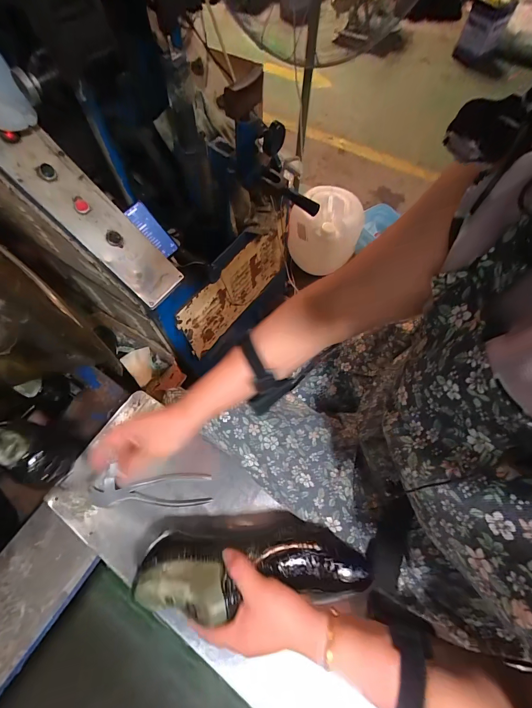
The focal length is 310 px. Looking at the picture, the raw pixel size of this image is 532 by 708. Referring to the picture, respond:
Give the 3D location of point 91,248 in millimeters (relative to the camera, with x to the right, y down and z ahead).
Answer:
(-414, -251, 731)

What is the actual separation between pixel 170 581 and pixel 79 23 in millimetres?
857

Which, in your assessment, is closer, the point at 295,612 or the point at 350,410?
the point at 295,612

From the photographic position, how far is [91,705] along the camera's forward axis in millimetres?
407

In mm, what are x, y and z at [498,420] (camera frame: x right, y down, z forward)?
(149, 43, 198)

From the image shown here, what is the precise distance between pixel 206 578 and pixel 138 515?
173 millimetres

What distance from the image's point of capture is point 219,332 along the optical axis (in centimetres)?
116.7

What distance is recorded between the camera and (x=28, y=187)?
2.182 ft

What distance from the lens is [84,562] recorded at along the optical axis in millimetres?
460

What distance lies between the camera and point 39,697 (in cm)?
40.8

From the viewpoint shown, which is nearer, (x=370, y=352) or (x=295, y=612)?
(x=295, y=612)

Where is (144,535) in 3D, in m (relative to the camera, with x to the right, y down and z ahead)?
(-0.181, 0.270, 0.458)

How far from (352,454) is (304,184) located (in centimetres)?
205.1

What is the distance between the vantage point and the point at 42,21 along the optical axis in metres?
0.52

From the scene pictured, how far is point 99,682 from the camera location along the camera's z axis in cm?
41.6

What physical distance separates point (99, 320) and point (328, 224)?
1.04m

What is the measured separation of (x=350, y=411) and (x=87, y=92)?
779 mm

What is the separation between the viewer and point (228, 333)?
125.2 centimetres

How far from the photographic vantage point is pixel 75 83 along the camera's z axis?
56.2 cm

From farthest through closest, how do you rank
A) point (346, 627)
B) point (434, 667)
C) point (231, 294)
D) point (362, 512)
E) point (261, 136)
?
point (231, 294) > point (261, 136) > point (362, 512) > point (346, 627) > point (434, 667)

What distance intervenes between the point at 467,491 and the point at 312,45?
1.58 meters

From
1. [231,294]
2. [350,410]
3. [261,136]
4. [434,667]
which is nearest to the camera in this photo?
[434,667]
